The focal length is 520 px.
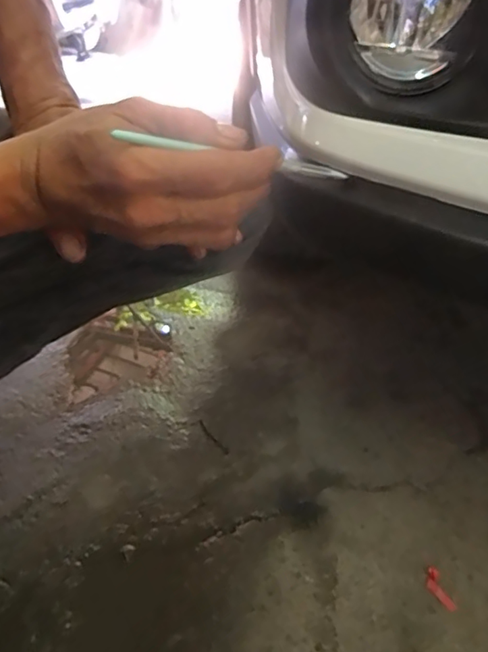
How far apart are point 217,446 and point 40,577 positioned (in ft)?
0.670

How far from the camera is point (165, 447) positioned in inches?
22.94

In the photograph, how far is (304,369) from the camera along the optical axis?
0.714 meters

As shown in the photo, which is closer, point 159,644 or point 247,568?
point 159,644

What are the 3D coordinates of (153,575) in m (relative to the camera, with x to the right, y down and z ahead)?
(-0.077, 0.213, 0.465)

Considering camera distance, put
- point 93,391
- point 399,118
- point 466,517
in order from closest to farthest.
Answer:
point 399,118 → point 466,517 → point 93,391

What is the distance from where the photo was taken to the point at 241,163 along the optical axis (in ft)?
0.845

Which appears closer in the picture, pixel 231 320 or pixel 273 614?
pixel 273 614

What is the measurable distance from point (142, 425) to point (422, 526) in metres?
0.315

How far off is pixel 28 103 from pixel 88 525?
0.362 metres

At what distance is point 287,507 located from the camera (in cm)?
52.6

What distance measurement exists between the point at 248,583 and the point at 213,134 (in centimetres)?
37.3

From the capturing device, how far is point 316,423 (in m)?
0.621

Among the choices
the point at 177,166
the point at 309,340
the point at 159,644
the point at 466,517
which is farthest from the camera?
the point at 309,340

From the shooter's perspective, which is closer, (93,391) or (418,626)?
(418,626)

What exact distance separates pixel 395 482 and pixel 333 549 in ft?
0.361

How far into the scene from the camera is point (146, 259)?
41.9cm

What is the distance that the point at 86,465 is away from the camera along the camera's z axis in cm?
55.5

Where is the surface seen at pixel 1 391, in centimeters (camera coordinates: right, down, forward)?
(-28.7, 7.6, 63.8)

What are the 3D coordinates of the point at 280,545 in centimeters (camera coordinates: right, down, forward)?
(3.4, 20.1, 49.1)

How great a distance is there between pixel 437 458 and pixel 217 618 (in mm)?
294

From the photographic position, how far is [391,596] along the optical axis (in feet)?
1.474

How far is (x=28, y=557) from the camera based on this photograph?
0.471 meters
